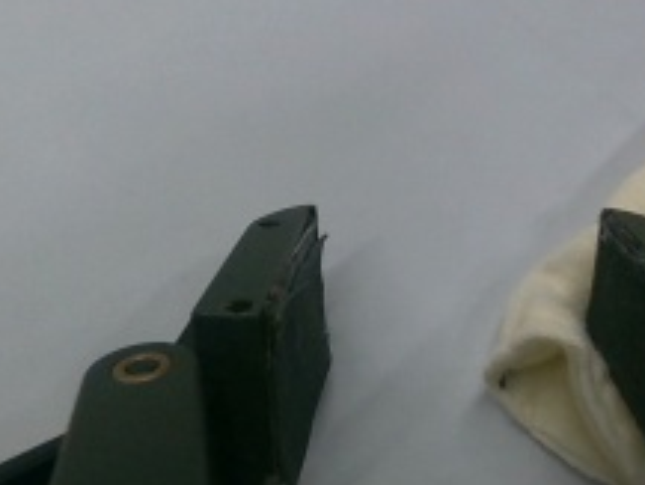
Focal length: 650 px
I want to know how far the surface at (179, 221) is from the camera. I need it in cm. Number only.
12.4
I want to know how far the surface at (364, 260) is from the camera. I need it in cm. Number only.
11.7
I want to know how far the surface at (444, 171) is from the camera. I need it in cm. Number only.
12.6
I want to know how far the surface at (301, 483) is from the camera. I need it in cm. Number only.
9.8
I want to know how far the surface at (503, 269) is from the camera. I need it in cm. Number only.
11.4
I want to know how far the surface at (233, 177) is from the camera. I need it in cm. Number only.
12.9
